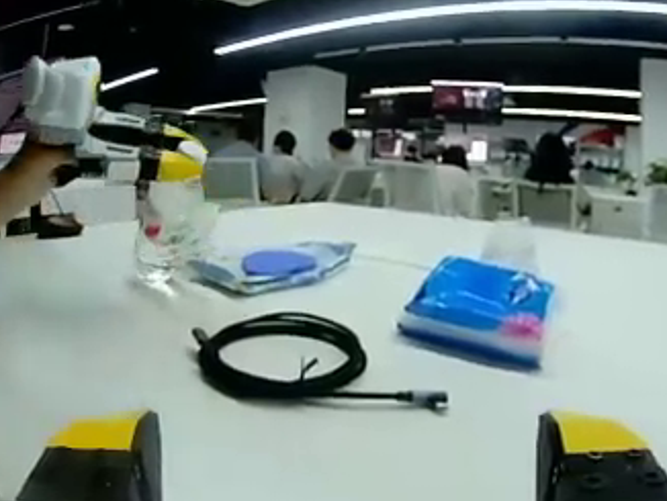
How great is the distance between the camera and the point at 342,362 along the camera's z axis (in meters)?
0.335

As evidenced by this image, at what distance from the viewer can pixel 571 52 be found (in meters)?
4.261

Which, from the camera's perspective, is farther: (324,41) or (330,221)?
(324,41)

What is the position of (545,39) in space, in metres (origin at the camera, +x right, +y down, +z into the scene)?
(2.495, -2.438, 4.241)

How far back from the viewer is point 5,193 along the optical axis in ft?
1.031

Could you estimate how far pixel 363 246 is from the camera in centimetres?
80.1

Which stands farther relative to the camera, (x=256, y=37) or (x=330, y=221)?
(x=256, y=37)

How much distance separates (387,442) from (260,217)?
3.007 feet

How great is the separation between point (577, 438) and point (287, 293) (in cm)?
43.8

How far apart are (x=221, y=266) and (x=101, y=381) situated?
0.278 m

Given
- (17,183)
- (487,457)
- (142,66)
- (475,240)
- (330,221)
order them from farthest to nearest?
1. (142,66)
2. (330,221)
3. (475,240)
4. (17,183)
5. (487,457)

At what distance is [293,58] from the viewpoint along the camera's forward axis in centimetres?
479.4

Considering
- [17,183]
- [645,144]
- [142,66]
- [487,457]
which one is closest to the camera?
[487,457]

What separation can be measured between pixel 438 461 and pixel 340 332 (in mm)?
165

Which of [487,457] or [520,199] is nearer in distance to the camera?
[487,457]

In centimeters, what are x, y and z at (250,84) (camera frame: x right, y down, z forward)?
(-98.8, -196.3, 485.7)

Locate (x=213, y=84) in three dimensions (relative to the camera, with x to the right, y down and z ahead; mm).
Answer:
(-1443, -1979, 4831)

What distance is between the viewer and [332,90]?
15.735 ft

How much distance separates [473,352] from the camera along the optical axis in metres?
0.361

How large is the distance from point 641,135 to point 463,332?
209.48 inches

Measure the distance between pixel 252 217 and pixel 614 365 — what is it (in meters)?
0.919

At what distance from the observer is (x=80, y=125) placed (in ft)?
1.073

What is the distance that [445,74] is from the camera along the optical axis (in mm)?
4729
